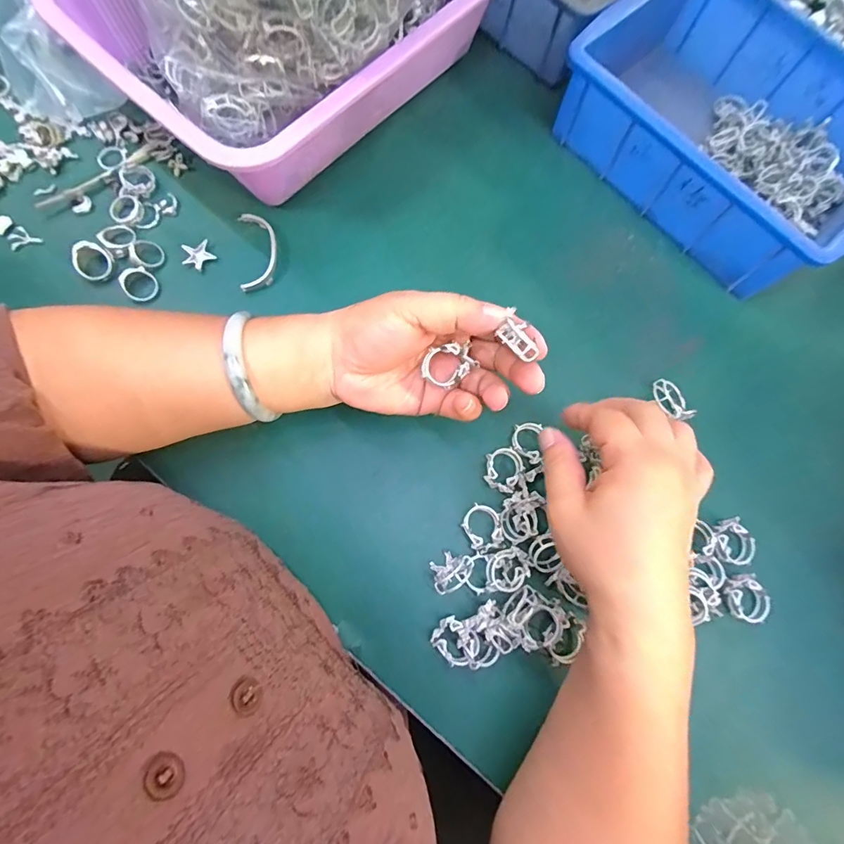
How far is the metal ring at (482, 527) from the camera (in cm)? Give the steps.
Opposite edges: (476, 503), (476, 552)
Real size: about 3.2 cm
Apparent size = 552 - 503 = 49 px
Focal length: about 450 px
Distance from the camera = focal length * real size / apparent size = 450 * 3.2 / 49 = 29.4 cm
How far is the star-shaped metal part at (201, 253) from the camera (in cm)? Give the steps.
Opposite edges: (182, 263), (216, 255)
Real size: about 2.7 cm
Apparent size = sqrt((216 - 182)^2 + (263 - 255)^2) = 35 px
Distance from the camera = focal length * real size / apparent size = 450 * 2.7 / 35 = 34.7 cm
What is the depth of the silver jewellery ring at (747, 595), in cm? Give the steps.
Opposite edges: (747, 573), (747, 623)
Real size: about 3.3 cm
Apparent size = 623 - 573 = 50 px
Distance from the camera = focal length * real size / apparent size = 450 * 3.3 / 50 = 29.7 cm
